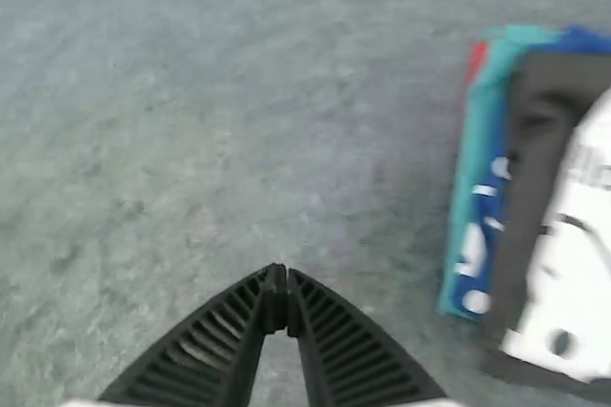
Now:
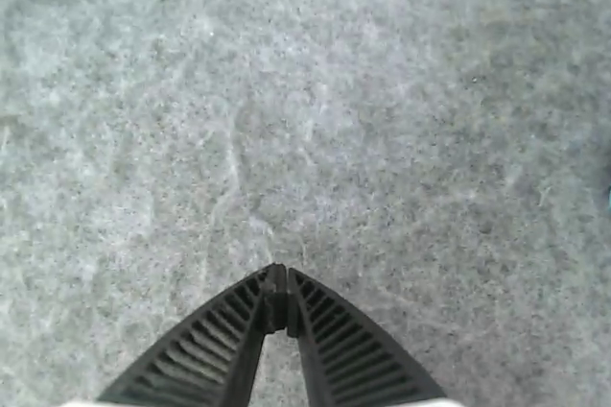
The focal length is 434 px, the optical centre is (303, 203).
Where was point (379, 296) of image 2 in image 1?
hidden
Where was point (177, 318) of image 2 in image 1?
hidden
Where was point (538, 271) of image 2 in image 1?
[419, 338]
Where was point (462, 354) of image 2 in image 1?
hidden
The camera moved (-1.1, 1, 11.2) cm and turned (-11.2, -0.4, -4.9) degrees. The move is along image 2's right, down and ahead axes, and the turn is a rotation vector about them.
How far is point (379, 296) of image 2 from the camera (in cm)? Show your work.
Same point in image 1: hidden, so can't triangulate
Depth ≈ 13.3 cm
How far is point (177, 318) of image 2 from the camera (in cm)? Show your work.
Same point in image 1: hidden, so can't triangulate
Depth ≈ 13.6 cm
